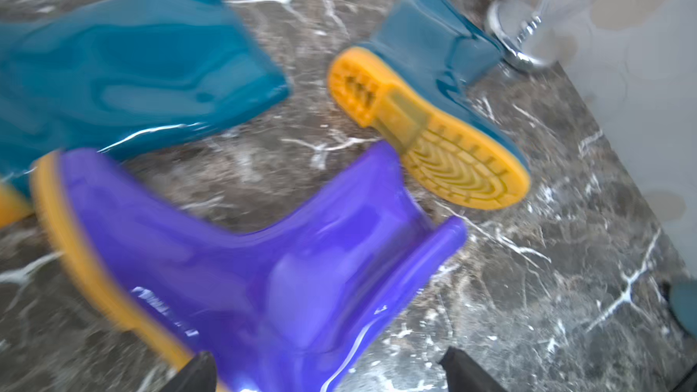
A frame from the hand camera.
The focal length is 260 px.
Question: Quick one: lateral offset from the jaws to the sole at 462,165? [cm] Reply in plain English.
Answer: Relative to the jaws, the side-to-side position of the sole at 462,165 is 13.7 cm right.

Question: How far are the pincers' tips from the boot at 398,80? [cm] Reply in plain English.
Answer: Distance from the fingertips to the boot at 398,80: 26.9 cm.

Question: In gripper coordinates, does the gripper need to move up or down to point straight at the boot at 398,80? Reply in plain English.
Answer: To aim directly at the boot at 398,80, the end effector must shift, in its own frame, up.

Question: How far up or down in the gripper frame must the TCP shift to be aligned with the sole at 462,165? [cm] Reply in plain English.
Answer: In gripper coordinates, the vertical delta from the gripper's pointing axis to the sole at 462,165 is 1.3 cm up.

